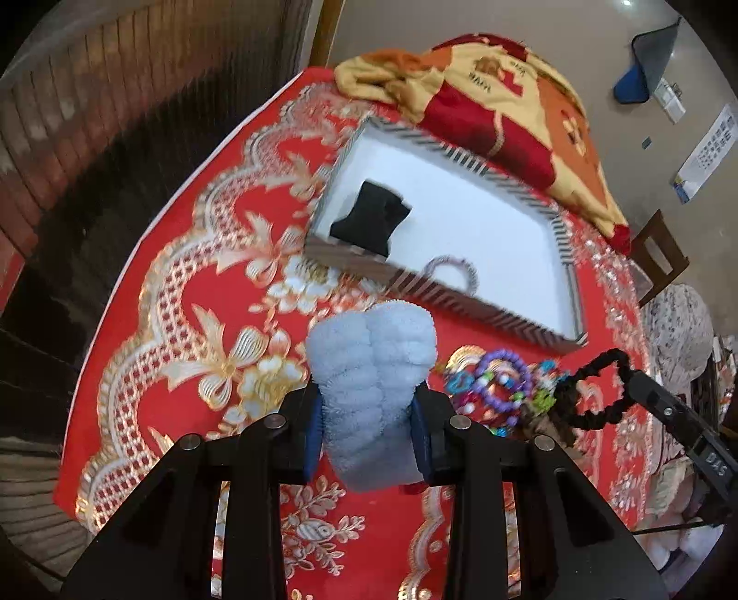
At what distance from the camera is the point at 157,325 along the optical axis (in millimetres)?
181

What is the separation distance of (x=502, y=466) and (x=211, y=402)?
0.187 meters

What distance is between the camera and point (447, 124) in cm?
38.2

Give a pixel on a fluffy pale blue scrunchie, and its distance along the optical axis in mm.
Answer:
(371, 369), 94 mm

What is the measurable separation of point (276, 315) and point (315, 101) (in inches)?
13.88

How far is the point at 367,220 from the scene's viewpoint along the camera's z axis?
0.217 meters

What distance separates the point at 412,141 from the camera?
334 millimetres

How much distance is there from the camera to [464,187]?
0.353 meters

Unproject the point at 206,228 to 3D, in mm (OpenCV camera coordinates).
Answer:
(-145, -67, 226)

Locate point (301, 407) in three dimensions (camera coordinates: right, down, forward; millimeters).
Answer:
(-21, 34, 87)

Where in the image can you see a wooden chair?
(659, 254)

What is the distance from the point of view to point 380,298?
0.245 m

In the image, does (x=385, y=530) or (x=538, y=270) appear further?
(x=538, y=270)

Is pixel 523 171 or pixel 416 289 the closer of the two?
pixel 416 289

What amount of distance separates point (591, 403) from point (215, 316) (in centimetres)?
44.3

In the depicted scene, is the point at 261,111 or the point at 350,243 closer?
the point at 350,243

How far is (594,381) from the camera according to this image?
290 mm

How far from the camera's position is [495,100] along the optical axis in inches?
15.96

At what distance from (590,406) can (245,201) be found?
0.479 metres
